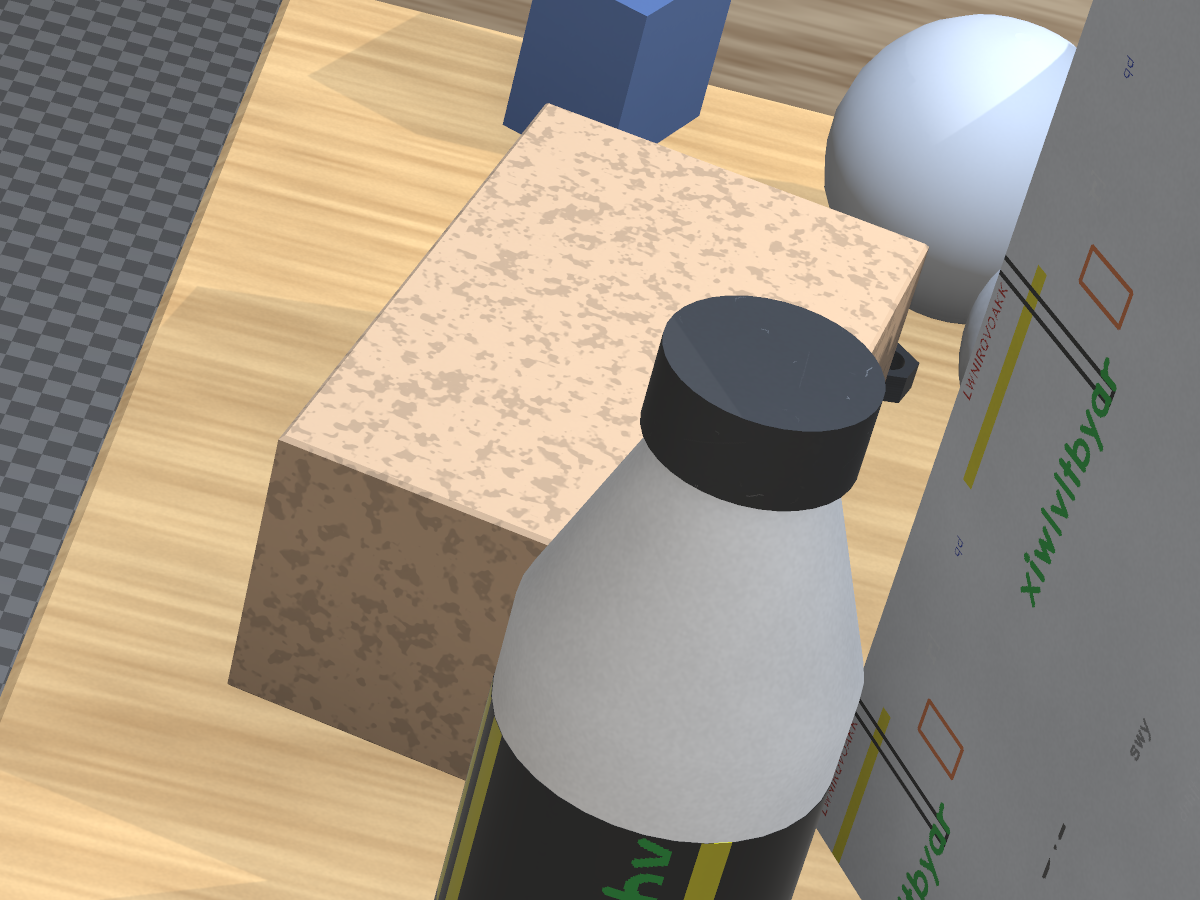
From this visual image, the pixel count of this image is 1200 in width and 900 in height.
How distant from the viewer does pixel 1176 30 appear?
0.515 m

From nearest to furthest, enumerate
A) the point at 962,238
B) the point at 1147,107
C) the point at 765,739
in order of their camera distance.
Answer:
the point at 765,739
the point at 1147,107
the point at 962,238

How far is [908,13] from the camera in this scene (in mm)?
1110

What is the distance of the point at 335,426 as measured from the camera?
0.598m

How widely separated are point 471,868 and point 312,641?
0.396 ft

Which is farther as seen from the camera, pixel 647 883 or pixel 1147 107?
pixel 1147 107

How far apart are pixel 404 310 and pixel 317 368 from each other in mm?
81

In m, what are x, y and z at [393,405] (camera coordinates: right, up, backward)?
(-0.035, 0.008, -0.607)

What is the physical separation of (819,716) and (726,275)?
7.94 inches

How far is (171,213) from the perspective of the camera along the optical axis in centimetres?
226.7

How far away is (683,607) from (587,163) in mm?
236

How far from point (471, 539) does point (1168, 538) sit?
0.408 ft

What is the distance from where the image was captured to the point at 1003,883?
22.57 inches

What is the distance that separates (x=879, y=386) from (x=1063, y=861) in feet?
0.411

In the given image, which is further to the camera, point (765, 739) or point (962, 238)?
point (962, 238)

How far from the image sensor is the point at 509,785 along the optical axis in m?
0.486

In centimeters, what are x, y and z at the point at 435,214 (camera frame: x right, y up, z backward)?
(-3.6, 5.1, -76.5)

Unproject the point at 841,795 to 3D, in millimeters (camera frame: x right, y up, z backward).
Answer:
(42, -60, -619)

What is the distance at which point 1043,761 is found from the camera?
1.838 feet

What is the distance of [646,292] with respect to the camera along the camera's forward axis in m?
0.654

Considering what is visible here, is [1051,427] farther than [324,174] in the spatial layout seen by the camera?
No

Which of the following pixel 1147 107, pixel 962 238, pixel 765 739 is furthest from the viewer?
pixel 962 238

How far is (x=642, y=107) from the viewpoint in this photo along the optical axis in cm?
79.2
